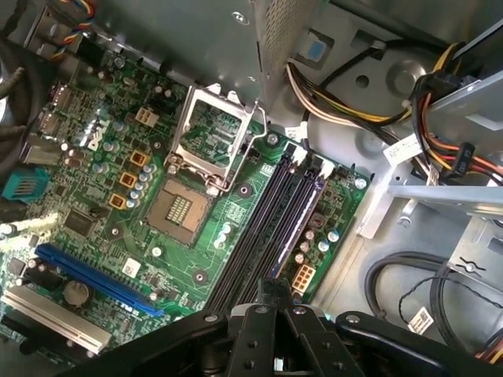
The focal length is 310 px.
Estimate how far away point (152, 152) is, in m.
0.237
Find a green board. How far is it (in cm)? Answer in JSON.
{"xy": [95, 165], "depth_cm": 23.0}
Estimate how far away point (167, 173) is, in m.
0.235
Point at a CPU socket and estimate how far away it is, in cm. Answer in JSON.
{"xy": [180, 210], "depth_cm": 23.6}
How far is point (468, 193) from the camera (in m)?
0.131
